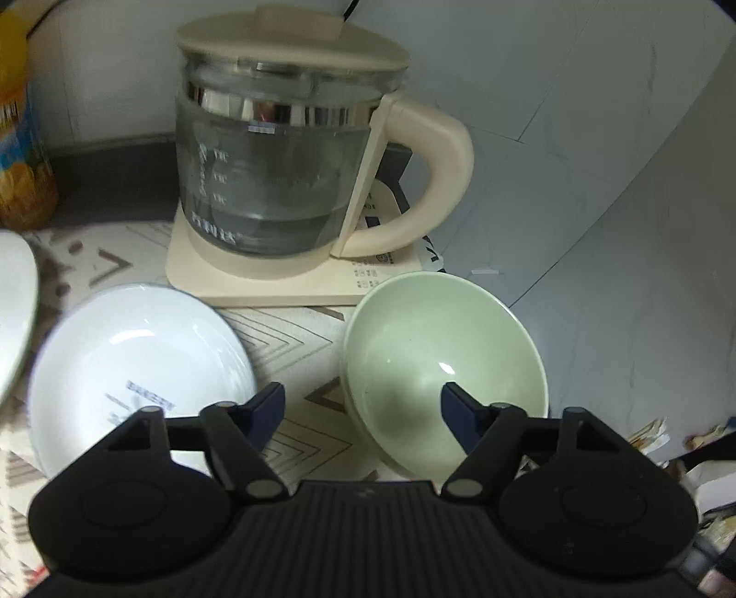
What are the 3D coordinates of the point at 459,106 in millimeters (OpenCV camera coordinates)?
(117, -245, 356)

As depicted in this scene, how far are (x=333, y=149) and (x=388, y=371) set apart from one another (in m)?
0.168

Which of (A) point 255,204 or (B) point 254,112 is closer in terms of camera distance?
(B) point 254,112

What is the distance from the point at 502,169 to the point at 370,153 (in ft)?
1.184

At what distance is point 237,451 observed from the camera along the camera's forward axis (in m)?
0.073

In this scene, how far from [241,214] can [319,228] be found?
0.056m

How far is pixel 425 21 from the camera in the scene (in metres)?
0.251

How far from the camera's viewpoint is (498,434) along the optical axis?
0.083 meters

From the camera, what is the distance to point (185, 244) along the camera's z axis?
9.95 inches

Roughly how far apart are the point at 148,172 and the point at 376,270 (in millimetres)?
260

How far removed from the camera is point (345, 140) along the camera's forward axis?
0.583ft

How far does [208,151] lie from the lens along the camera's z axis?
0.544 ft

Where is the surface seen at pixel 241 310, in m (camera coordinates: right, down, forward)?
(-0.098, 0.001, 0.264)

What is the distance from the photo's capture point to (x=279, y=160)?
174mm

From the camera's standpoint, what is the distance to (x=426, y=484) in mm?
60

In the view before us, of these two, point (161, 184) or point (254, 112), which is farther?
point (161, 184)

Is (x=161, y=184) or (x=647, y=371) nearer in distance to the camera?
(x=161, y=184)

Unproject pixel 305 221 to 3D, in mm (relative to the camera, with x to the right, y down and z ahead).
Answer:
(-38, -57, 218)

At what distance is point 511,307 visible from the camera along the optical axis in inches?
37.35

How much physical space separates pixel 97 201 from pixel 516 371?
42.0 centimetres

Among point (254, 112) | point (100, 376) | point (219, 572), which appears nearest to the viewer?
point (219, 572)

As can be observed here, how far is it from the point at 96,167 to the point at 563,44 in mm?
562

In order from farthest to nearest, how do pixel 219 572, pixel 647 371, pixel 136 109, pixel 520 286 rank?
1. pixel 520 286
2. pixel 647 371
3. pixel 136 109
4. pixel 219 572
